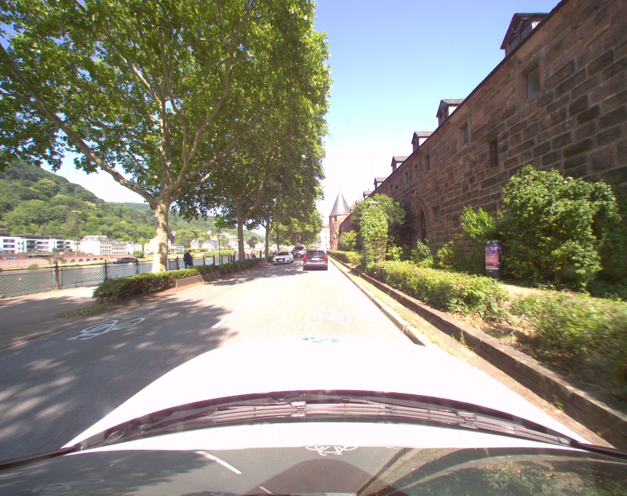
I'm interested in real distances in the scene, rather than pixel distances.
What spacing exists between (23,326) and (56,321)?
515mm

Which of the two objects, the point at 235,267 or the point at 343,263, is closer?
the point at 235,267

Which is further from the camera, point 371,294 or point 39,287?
point 39,287

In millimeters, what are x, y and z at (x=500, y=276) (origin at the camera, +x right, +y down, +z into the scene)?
(6486, 1047, 8314)

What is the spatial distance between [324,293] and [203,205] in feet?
97.6

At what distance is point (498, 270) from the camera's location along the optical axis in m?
8.31

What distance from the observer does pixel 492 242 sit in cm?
842

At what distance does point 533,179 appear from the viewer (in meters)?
7.09

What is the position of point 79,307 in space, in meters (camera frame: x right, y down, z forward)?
(-7.35, 1.84, 7.23)

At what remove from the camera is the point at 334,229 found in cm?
7437

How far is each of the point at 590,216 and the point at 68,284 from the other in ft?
66.7

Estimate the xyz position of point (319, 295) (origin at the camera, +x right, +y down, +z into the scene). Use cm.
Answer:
(5, 154, 749)

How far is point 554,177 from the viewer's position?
22.3 ft

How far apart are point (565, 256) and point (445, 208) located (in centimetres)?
942

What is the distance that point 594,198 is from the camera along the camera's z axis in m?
5.87

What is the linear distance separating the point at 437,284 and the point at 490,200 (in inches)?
384

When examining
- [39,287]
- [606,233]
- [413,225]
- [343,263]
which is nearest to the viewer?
[606,233]

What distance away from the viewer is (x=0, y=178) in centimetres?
1212

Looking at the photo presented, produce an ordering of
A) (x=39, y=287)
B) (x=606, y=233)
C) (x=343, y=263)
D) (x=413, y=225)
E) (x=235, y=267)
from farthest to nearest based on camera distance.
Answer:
(x=413, y=225) → (x=343, y=263) → (x=235, y=267) → (x=39, y=287) → (x=606, y=233)

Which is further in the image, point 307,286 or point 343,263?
point 343,263

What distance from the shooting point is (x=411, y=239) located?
65.4ft

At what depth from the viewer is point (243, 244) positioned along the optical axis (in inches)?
1035

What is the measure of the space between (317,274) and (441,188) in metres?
10.1
